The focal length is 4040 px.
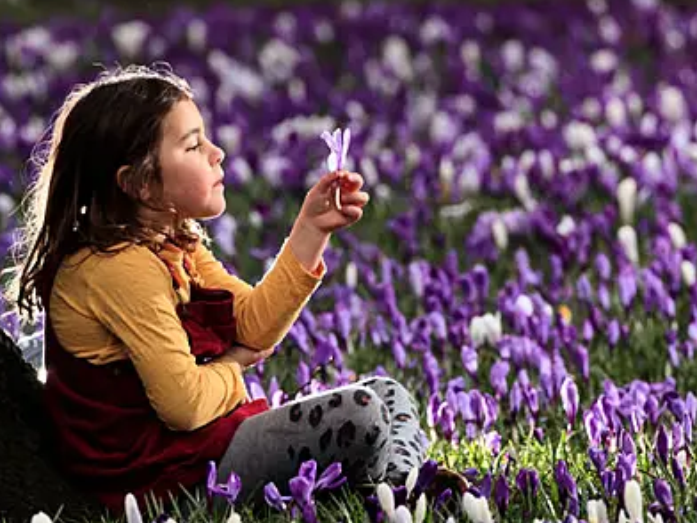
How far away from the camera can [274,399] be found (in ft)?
36.1

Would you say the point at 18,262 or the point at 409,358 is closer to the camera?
the point at 18,262

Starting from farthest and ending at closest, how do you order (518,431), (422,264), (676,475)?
1. (422,264)
2. (518,431)
3. (676,475)

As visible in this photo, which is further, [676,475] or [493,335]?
[493,335]

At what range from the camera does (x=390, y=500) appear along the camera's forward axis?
344 inches

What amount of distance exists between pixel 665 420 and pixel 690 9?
17.7 m

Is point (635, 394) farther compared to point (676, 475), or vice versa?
point (635, 394)

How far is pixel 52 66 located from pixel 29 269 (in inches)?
551

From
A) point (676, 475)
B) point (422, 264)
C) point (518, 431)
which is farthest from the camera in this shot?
point (422, 264)

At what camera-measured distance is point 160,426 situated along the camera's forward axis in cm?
965

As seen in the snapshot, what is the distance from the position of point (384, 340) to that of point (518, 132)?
670 cm

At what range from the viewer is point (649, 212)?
16680 mm

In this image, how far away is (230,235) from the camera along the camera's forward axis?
15.6 metres

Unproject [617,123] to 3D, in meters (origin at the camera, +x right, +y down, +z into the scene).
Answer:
(1.32, -0.67, 19.74)

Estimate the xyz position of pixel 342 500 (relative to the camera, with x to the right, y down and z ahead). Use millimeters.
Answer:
(-15, 564, 9526)

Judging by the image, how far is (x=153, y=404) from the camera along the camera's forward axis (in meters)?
9.46

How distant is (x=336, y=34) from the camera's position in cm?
2628

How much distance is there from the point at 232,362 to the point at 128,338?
0.51 m

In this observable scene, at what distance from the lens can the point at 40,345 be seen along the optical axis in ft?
36.5

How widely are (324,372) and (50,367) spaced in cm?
234

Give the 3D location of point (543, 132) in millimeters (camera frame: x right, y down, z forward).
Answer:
(938, -621, 19446)

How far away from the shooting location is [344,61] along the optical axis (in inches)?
969

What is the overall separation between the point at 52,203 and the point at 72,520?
77cm
